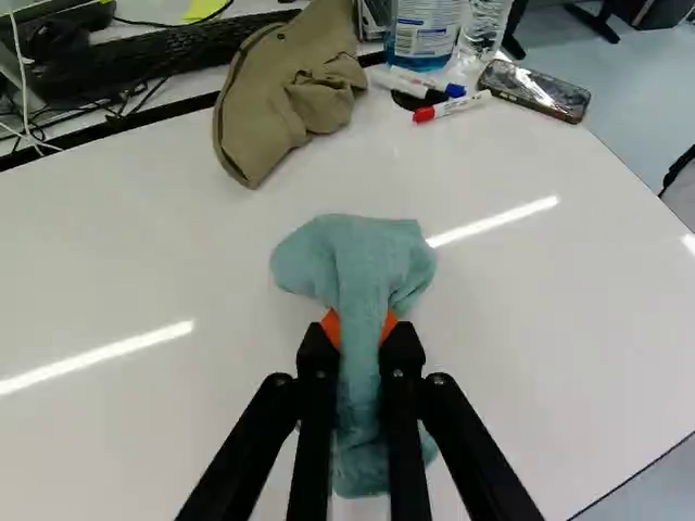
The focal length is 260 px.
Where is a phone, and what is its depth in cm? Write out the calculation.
Pixel: (527, 87)
Endpoints: (483, 71), (585, 108)
Apparent size = sqrt((585 - 483)**2 + (108 - 71)**2) = 109 px
True size ~ 16.0 cm
Depth = focal length * true size / apparent size = 260 * 16.0 / 109 = 38.2 cm
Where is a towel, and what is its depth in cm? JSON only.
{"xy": [365, 266], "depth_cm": 13.3}
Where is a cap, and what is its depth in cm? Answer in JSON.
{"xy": [424, 114], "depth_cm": 36.3}
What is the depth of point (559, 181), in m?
0.329
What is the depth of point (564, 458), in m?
0.210
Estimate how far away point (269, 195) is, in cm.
32.2
